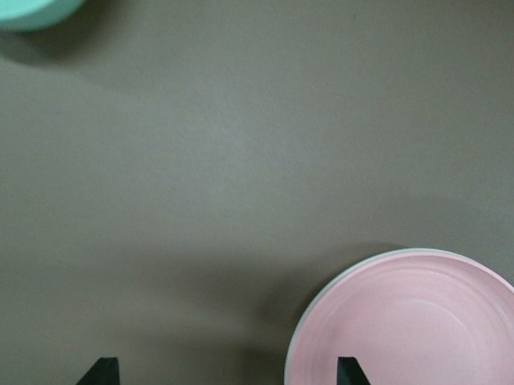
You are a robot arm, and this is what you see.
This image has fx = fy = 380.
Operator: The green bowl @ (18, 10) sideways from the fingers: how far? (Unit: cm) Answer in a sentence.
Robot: To line the gripper up with the green bowl @ (18, 10), it needs to move 13.1 centimeters left.
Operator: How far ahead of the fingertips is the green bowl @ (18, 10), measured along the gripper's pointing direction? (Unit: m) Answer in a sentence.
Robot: The green bowl @ (18, 10) lies ahead of the gripper tips, along the gripper axis, by 0.077 meters.
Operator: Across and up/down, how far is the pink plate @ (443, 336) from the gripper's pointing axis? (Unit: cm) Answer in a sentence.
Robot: In the gripper frame, pointing the fingers straight at the pink plate @ (443, 336) calls for a shift of 16.1 centimeters right and 3.7 centimeters down.
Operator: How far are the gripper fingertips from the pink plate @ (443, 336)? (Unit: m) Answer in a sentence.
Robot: The distance from the fingertips to the pink plate @ (443, 336) is 0.207 meters.
